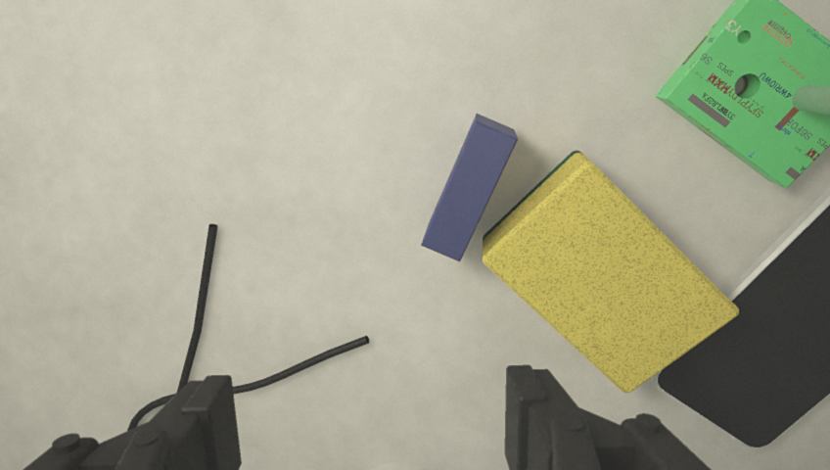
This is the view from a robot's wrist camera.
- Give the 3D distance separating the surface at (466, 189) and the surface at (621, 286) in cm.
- 8.3 centimeters
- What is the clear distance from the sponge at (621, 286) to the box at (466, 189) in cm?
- 0.9 centimeters
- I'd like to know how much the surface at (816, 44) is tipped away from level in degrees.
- 0 deg
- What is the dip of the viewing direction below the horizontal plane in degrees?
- 70 deg
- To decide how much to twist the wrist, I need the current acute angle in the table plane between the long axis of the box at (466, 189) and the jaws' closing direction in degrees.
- 67 deg
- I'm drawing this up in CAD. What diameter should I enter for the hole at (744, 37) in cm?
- 0.5 centimeters
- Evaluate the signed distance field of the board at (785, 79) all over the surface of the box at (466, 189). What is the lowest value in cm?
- 6.5 centimeters
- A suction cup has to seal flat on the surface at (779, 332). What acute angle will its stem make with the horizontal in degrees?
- 90 deg
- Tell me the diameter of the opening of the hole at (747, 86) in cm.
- 1.0 centimeters
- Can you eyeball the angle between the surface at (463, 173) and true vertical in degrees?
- 90 deg
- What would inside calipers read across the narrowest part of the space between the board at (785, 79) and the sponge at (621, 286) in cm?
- 4.0 centimeters
